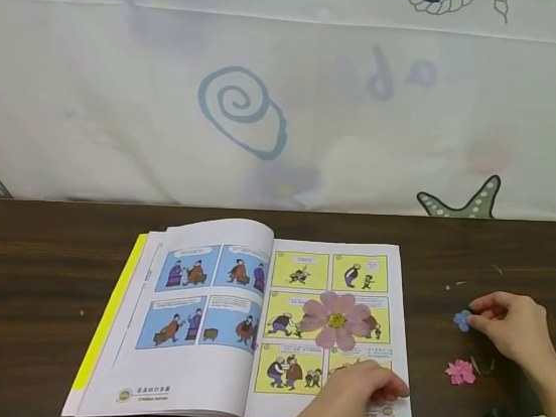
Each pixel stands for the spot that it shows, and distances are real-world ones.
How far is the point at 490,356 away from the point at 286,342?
0.752 ft

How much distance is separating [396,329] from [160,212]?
372mm

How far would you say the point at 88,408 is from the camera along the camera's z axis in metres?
0.465

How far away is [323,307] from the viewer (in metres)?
0.537

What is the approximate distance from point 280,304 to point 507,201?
0.369 metres

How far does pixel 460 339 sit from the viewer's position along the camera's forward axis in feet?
1.724

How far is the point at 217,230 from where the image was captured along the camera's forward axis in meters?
0.593

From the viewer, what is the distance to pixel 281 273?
1.873 ft

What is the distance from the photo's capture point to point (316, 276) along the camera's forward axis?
1.856 feet

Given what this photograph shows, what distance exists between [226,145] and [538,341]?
0.431 metres

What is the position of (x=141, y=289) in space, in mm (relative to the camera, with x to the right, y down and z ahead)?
(-148, 100, 553)

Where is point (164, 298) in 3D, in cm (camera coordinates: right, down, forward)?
(-11.8, 10.7, 53.2)

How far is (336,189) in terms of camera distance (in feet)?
2.145

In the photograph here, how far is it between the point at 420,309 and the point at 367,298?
6.8cm

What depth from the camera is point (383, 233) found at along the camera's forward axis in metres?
0.656

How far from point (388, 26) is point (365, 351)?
1.243 ft

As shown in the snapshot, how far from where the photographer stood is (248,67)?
1.793 ft

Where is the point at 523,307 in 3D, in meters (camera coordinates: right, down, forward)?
(0.253, 0.114, 0.467)
